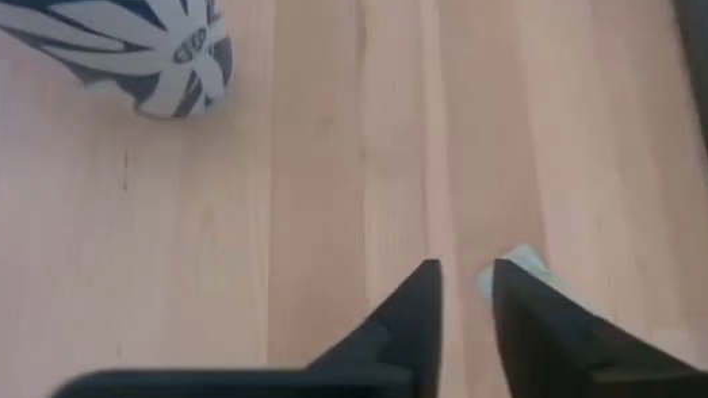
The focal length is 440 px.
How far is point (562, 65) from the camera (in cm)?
25.2
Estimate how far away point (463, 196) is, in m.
0.229
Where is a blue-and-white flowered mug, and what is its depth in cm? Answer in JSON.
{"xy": [129, 26], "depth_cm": 15.7}
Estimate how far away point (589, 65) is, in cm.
25.3
